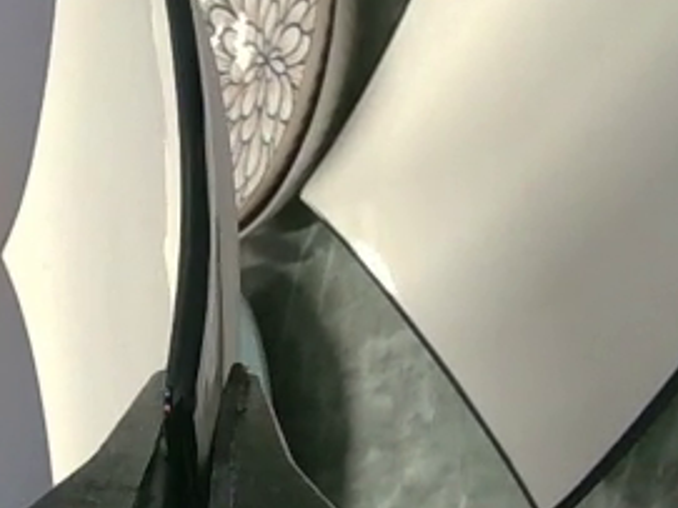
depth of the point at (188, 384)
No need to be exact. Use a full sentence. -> Along the camera's viewing axis, the point at (188, 384) is 5 in out.
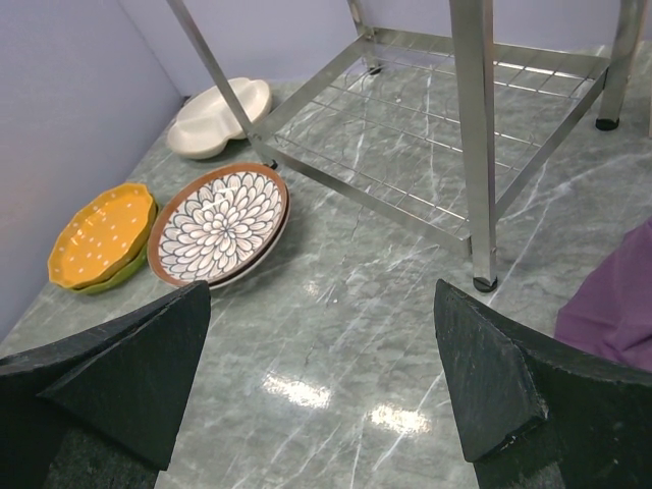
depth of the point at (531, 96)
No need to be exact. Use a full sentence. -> Along the camera's viewing axis, the point at (531, 96) is 21 in out.
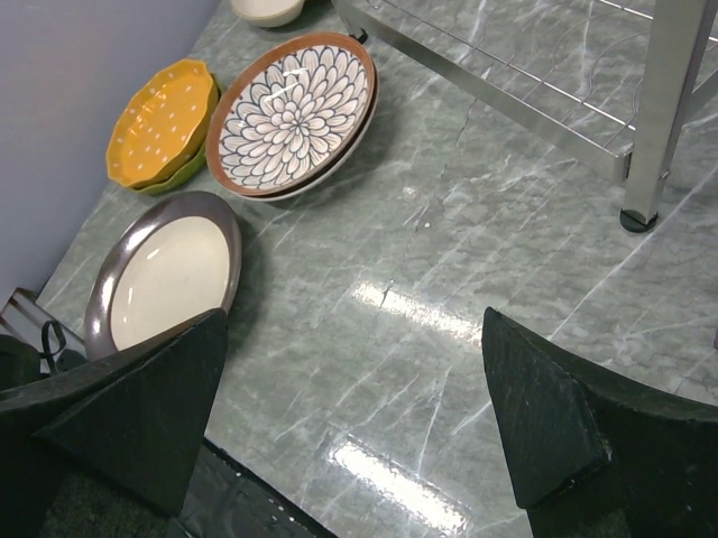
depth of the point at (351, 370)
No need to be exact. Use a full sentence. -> Along the camera's viewing axis, the point at (351, 370) is 14 in out.
